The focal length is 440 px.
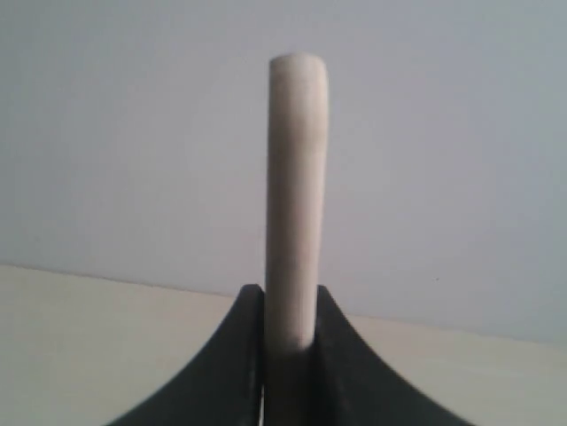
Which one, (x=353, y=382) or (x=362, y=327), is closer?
(x=353, y=382)

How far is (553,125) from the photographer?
1.325ft

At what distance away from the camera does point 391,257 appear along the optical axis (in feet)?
1.620

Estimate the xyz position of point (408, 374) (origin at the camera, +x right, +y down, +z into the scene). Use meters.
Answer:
(0.143, 0.201, 0.496)

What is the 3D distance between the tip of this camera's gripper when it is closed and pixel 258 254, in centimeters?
37.8

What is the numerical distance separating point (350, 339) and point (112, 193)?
41.4 cm

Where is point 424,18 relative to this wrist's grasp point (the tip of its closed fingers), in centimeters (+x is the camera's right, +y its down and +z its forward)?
(11.5, -17.5, 23.5)

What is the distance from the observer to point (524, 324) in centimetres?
55.2

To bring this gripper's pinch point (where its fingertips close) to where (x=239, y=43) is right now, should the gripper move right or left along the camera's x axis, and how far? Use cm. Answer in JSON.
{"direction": "left", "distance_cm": 3.5}

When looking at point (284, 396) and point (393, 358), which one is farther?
point (393, 358)

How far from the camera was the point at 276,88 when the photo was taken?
79 mm

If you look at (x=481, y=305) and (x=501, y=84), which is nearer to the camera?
(x=501, y=84)

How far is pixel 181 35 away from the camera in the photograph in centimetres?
36.4

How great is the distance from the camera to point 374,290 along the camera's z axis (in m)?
0.524

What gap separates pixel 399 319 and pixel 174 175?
32.9 centimetres

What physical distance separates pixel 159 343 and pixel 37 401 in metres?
0.118

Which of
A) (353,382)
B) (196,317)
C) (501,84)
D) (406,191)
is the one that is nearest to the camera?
(353,382)

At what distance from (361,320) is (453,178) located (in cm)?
21.7

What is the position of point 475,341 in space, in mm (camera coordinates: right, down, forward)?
(244, 184, 558)

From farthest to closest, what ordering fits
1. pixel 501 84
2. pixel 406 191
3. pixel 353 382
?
pixel 406 191, pixel 501 84, pixel 353 382

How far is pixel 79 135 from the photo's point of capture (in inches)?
16.52

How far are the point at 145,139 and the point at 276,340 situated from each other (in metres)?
0.365

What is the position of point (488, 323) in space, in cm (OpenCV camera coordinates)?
(25.8, 16.0, 55.2)

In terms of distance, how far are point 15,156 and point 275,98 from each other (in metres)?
0.442

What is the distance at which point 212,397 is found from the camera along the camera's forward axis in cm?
6.8

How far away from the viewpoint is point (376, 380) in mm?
74

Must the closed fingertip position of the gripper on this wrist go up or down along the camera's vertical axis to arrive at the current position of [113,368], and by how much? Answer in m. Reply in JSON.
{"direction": "down", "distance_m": 0.138}
